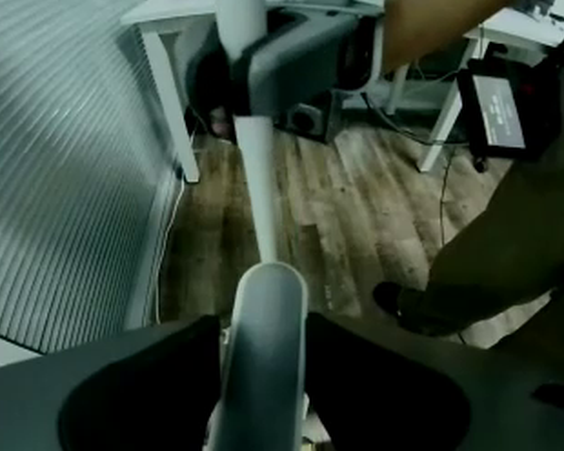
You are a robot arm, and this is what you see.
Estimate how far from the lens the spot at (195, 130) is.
136.8 cm.
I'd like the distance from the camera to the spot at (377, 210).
112.1 cm.
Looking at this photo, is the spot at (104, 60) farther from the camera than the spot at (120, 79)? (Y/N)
N.
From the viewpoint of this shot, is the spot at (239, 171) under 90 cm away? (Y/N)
N.
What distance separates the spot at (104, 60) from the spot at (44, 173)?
39.1 cm.
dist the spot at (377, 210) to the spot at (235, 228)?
58.7 cm.
